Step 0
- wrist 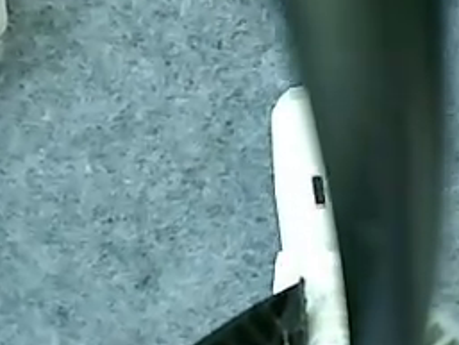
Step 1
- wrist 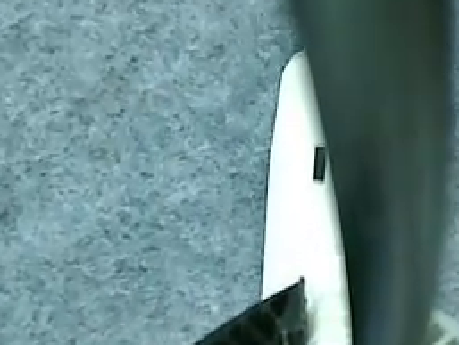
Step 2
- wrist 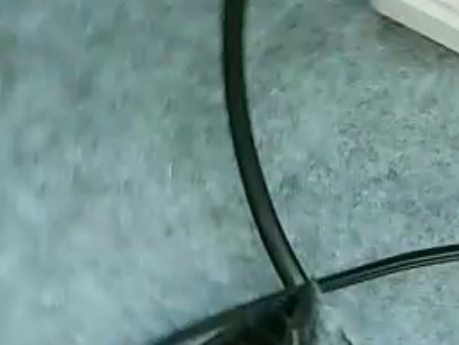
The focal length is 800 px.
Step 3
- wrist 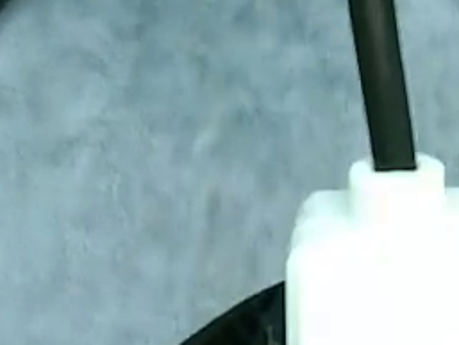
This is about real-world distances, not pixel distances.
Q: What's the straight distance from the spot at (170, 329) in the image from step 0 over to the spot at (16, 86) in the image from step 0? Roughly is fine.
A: Looks like 64 mm.
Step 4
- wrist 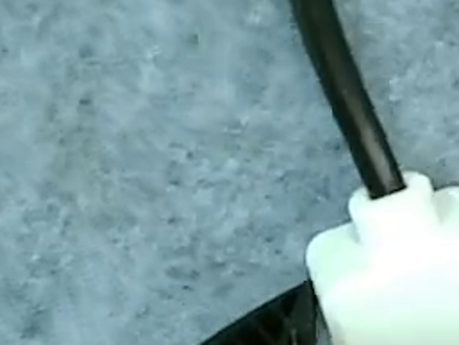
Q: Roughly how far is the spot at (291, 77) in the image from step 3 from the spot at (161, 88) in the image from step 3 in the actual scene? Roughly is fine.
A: That's roughly 27 mm.
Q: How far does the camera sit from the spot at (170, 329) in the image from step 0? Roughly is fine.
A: Around 193 mm.
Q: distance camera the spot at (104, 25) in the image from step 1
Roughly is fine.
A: I'd say 150 mm.
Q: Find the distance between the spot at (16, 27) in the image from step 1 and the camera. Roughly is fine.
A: Its depth is about 153 mm.
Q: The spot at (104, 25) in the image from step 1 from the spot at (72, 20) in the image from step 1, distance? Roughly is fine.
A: They're about 6 mm apart.
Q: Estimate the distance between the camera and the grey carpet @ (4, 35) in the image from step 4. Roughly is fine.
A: Estimated at 106 mm.
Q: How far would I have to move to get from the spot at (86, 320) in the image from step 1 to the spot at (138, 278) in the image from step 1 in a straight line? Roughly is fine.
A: 14 mm
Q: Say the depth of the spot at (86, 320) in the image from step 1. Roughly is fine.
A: Roughly 166 mm.
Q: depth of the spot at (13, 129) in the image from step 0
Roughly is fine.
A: Maybe 185 mm.
